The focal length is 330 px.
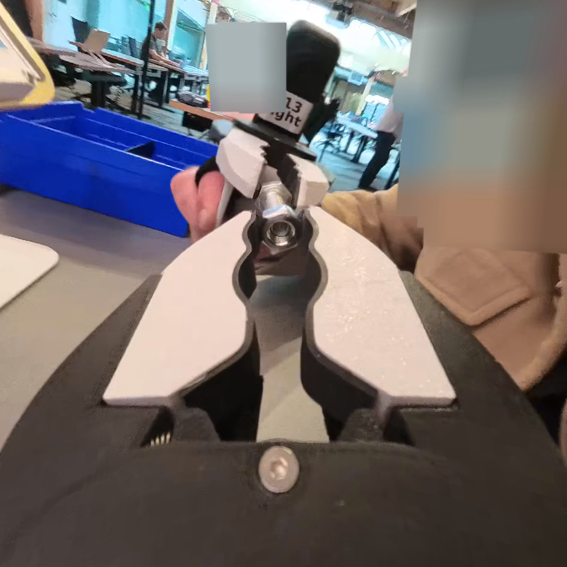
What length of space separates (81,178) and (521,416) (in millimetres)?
504

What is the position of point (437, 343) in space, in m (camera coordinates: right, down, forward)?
(0.034, 0.013, 0.076)

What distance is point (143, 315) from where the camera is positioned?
8.1 cm

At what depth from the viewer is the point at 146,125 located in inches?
22.20

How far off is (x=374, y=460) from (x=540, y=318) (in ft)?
0.916

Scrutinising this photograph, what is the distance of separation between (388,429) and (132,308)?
6.4 centimetres

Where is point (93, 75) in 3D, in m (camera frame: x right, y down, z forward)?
(-1.750, -1.913, 2.771)

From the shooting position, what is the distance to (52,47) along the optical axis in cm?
225.7

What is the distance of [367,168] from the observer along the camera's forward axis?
4.212 metres

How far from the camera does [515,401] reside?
66mm

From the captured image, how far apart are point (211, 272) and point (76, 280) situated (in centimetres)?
30.9

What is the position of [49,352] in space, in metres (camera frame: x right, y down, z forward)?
(-0.183, 0.051, 0.264)

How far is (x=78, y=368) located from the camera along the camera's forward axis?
7.0 centimetres

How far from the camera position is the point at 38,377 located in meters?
0.246

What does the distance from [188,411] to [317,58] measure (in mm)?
254

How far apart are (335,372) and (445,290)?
0.297 meters

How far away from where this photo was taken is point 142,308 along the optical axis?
0.083m

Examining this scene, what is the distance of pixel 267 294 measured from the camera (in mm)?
424
